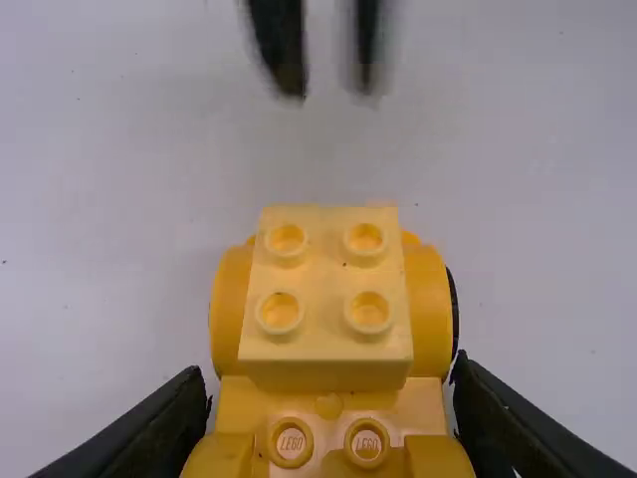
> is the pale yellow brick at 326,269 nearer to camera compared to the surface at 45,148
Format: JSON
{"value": true}
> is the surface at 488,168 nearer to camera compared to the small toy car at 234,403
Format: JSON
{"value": false}
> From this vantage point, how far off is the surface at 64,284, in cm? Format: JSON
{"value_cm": 13.1}
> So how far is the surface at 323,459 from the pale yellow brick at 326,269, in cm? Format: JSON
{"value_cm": 3.8}
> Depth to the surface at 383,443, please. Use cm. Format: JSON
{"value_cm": 7.7}
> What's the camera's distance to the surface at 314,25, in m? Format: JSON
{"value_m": 0.217}
